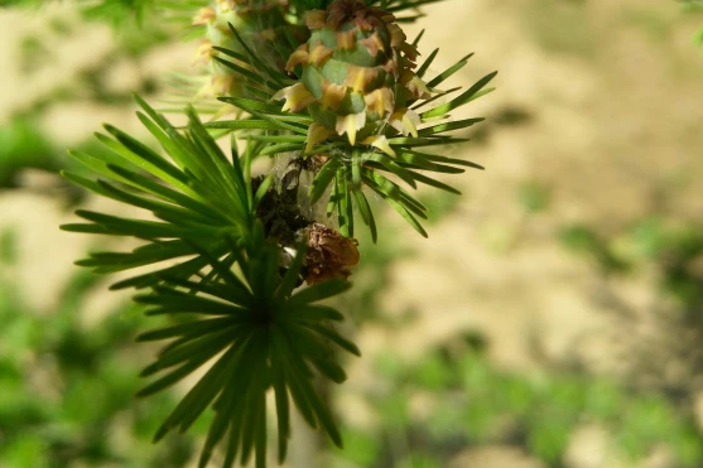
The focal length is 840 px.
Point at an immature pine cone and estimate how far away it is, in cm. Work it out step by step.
Location: (355, 76)
Edges: (338, 0), (369, 144)
Apparent size = sqrt((369 - 338)**2 + (144 - 0)**2) = 147 px
True size ~ 1.6 cm
Distance = focal length * true size / apparent size = 840 * 1.6 / 147 = 9.1 cm
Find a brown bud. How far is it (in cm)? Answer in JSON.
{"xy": [328, 254], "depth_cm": 9.7}
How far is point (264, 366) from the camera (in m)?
0.09
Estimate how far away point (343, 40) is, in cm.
9.3
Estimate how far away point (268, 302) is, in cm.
8.9
